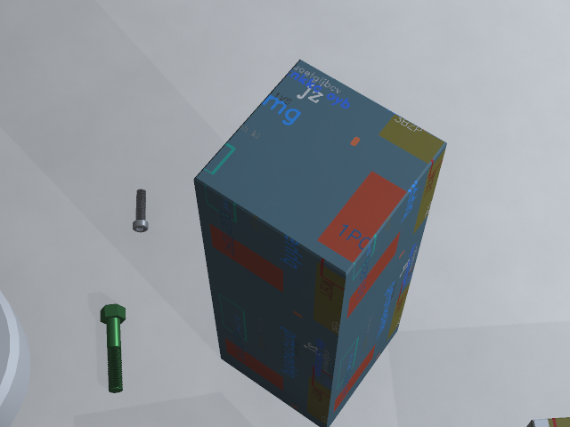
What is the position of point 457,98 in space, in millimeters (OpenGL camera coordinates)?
(112, 75, -647)

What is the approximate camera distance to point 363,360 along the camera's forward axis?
518mm

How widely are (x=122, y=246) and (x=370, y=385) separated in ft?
0.55

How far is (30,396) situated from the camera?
21.63 inches

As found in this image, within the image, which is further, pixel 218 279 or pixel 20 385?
pixel 20 385

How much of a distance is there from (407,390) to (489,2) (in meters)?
0.29

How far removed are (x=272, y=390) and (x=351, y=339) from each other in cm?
10.6

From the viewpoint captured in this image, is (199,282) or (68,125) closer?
(199,282)

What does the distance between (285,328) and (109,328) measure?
0.14 m

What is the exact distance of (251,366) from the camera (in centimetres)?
53.3

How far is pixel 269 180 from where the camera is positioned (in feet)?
1.27

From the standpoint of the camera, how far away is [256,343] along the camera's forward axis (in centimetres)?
49.7

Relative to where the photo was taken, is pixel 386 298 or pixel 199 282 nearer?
pixel 386 298

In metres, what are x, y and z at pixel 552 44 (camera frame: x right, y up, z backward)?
(0.180, 0.113, -0.669)

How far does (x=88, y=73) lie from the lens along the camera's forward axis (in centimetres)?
65.7

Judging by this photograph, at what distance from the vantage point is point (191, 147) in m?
0.63

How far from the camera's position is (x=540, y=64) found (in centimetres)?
66.1

